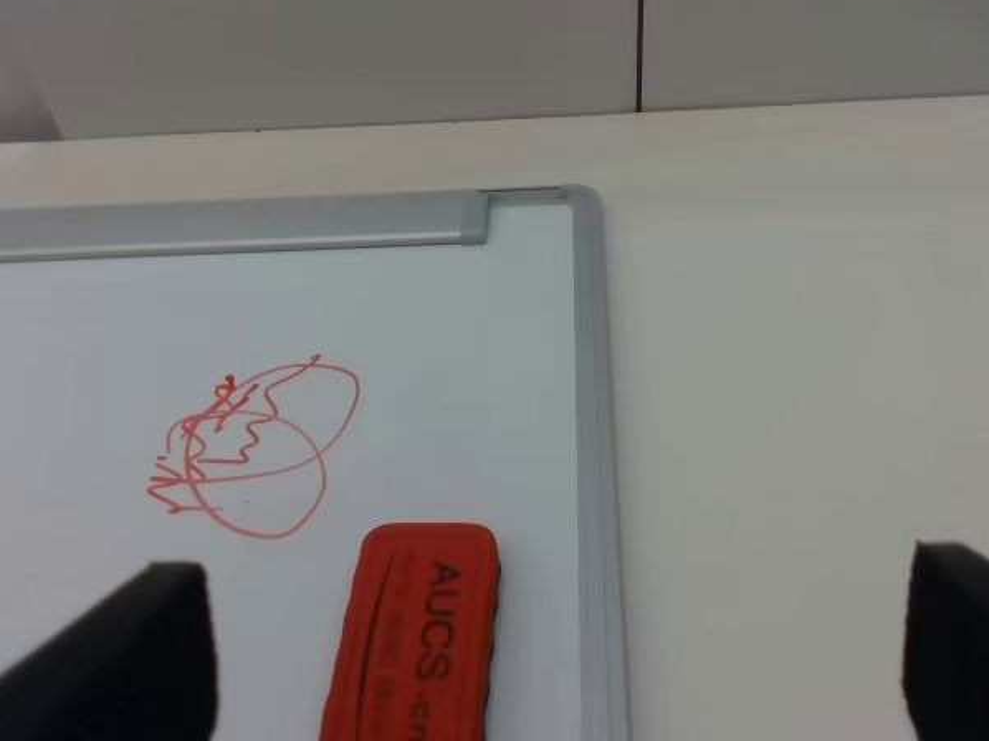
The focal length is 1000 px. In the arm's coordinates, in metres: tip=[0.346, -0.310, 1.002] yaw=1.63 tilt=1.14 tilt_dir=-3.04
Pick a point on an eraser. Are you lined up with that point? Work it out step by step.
Eraser: at (410, 632)
Spot straight below the gripper: below the image
Offset right in the image ≈ -0.060 m
Offset up in the image ≈ 0.124 m
Image right, in the arm's axes = (cos(yaw), sin(yaw)) = (cos(1.63), sin(1.63)) = (-0.059, 0.998)
Image up, in the arm's axes = (-sin(yaw), cos(yaw)) = (-0.998, -0.059)
Move = offset right × image right + offset up × image up = -0.060 × (-0.059, 0.998) + 0.124 × (-0.998, -0.059) = (-0.120, -0.067) m
Goal = tip + move = (0.346, -0.310) + (-0.120, -0.067) = (0.226, -0.377) m
Distance to move = √((-0.120)² + (-0.067)²) = 0.137 m
Lined up (within 0.02 m)? 0.137 ≥ 0.02, so no
